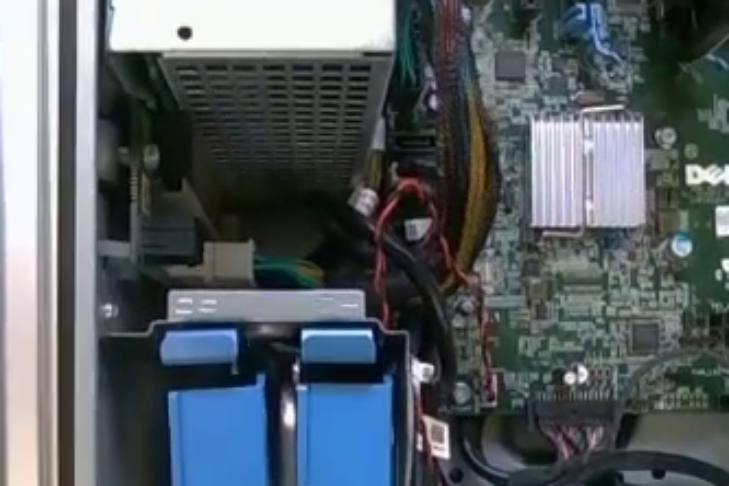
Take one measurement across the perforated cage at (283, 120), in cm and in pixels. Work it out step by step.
Actual size ≈ 4.9 cm
Opposite edges: (193, 119), (374, 121)
Size in the image = √((374 − 193)² + (121 − 119)²) = 181 px
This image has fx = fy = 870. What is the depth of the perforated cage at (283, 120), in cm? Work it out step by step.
Distance = focal length × actual size / size in the image = 870 × 4.9 / 181 = 23.6 cm
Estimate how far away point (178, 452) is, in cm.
19.1
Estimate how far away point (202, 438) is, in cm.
19.3
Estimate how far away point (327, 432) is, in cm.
19.5
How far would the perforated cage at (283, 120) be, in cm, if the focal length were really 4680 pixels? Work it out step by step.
Distance = focal length × actual size / size in the image = 4680 × 4.9 / 181 = 126.7 cm
